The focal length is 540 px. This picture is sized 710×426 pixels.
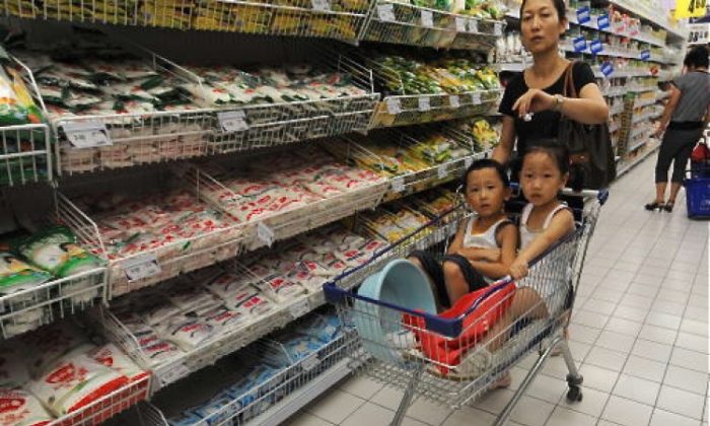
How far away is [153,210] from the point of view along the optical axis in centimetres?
197

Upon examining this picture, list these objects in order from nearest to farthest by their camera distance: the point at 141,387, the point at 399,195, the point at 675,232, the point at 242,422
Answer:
the point at 141,387 < the point at 242,422 < the point at 399,195 < the point at 675,232

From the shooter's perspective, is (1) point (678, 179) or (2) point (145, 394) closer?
(2) point (145, 394)

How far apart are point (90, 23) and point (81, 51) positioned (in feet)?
0.89

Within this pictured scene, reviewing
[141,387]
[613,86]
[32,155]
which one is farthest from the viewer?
[613,86]

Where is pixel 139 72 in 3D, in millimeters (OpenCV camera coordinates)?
(-727, -474, 1838)

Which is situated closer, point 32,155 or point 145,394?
point 32,155

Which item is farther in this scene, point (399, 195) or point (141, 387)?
point (399, 195)

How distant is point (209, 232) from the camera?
5.86 feet

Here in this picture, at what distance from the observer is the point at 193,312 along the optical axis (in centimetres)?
196

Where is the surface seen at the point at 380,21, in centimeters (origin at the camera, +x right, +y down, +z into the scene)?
(11, -84, 239)

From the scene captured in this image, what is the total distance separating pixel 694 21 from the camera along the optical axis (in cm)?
1470

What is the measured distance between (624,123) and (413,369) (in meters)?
7.30

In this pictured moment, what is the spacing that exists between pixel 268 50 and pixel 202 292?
1317 millimetres

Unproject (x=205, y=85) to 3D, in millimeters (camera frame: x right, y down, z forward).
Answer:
(-508, -432, 1849)

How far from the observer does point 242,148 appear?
1914mm

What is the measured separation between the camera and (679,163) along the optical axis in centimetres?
556

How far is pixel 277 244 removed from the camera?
257 centimetres

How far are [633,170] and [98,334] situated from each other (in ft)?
25.8

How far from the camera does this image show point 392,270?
65.6 inches

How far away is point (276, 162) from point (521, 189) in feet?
3.70

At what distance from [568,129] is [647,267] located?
2280mm

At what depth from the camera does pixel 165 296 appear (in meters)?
2.04
